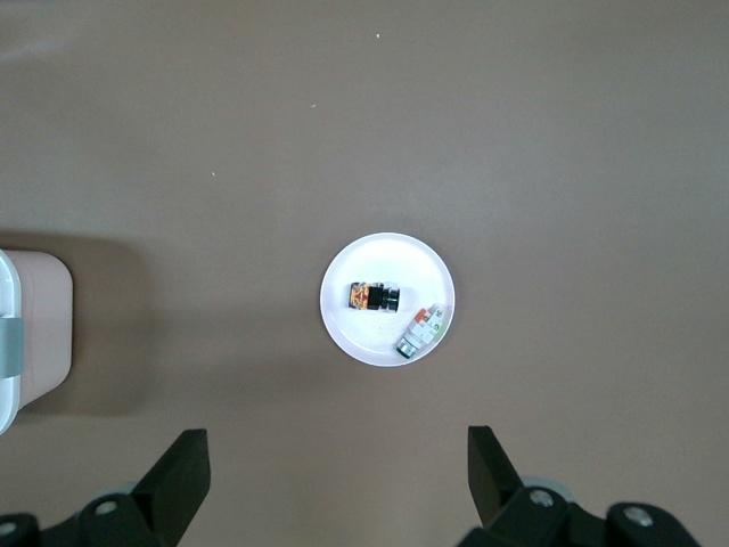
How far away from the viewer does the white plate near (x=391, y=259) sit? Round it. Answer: 62 centimeters
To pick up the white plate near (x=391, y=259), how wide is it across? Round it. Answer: 18 centimeters
